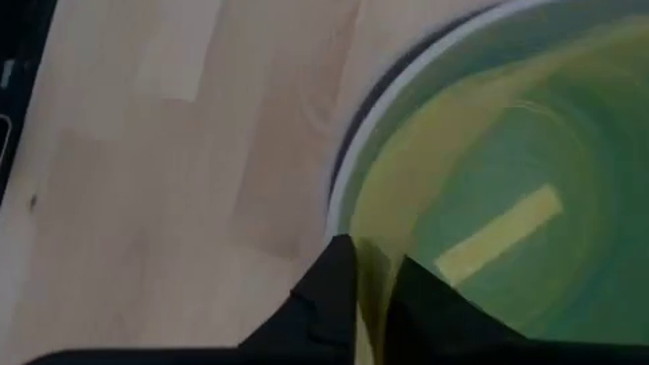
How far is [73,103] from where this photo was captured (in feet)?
0.894

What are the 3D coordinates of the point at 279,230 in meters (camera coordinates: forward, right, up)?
(0.245, -0.025, -0.027)

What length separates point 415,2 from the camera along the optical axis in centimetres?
24.2

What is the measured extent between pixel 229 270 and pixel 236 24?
0.473 feet

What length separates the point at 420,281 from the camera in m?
0.079

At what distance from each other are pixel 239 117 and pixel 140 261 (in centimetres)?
10.4

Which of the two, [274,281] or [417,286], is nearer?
[417,286]

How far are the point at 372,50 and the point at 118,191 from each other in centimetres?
17.2

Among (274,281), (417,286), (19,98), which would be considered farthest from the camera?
(19,98)

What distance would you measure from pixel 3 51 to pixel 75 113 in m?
0.067

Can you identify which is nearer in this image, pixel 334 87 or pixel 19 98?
pixel 334 87

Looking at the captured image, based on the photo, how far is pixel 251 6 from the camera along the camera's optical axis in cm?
25.8

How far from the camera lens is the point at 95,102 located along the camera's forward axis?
0.270 metres

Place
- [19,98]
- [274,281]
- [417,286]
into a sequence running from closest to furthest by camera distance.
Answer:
[417,286] < [274,281] < [19,98]

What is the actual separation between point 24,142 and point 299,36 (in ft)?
0.624

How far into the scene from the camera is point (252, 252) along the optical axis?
24.6 cm

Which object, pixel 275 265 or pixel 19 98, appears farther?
pixel 19 98

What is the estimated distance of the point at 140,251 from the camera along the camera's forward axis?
0.257 m

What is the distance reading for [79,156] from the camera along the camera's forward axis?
0.269 meters

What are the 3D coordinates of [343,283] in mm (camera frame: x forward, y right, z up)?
(78, 3, -18)

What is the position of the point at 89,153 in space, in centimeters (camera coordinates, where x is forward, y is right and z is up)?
(26.8, -14.7, 1.8)

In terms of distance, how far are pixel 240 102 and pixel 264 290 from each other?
108mm

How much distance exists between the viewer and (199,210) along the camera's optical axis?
0.253 meters
